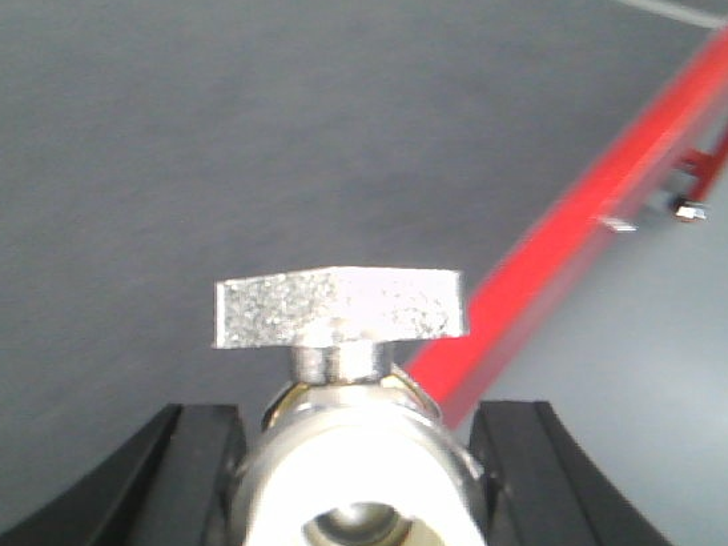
the flat metal handle at (337, 308) depth from viewpoint: 107 millimeters
